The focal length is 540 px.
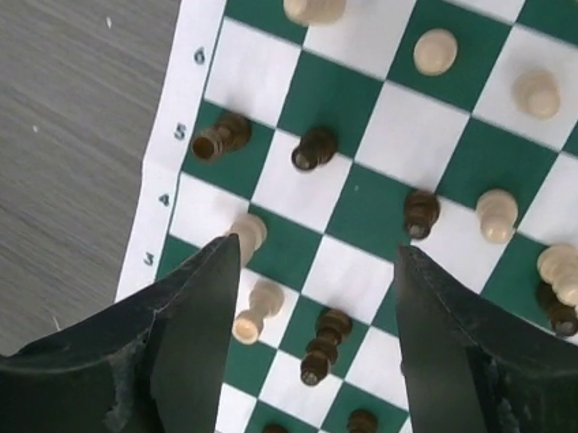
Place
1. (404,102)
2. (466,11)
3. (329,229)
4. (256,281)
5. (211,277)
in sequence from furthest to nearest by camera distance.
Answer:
1. (256,281)
2. (329,229)
3. (404,102)
4. (466,11)
5. (211,277)

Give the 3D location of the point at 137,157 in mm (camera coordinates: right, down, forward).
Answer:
(-73, -29, 263)

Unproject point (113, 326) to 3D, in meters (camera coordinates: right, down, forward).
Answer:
(-0.028, 0.018, 0.089)

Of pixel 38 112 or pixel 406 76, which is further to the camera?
pixel 38 112

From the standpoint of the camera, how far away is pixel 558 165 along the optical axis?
202mm

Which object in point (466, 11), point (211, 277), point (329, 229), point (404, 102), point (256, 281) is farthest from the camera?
point (256, 281)

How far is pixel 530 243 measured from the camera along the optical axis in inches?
8.52

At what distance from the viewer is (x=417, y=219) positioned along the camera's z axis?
0.206m

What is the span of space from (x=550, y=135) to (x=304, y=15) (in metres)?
0.105

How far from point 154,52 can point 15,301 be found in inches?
7.21

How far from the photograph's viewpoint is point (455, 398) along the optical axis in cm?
8.1

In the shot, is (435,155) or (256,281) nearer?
(435,155)

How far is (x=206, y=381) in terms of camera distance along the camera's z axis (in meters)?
0.116

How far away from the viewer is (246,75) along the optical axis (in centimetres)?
22.8

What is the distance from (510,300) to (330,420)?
0.385ft

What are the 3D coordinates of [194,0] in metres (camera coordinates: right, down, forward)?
(-0.040, -0.091, 0.223)

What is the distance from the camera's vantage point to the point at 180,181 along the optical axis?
0.847 feet

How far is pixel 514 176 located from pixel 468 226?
0.094 ft

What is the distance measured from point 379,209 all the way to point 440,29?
79 millimetres

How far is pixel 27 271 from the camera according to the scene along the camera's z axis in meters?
0.316

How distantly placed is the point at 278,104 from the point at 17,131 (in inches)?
5.69

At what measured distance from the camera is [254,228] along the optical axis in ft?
0.810

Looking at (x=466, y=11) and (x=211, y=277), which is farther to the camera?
(x=466, y=11)
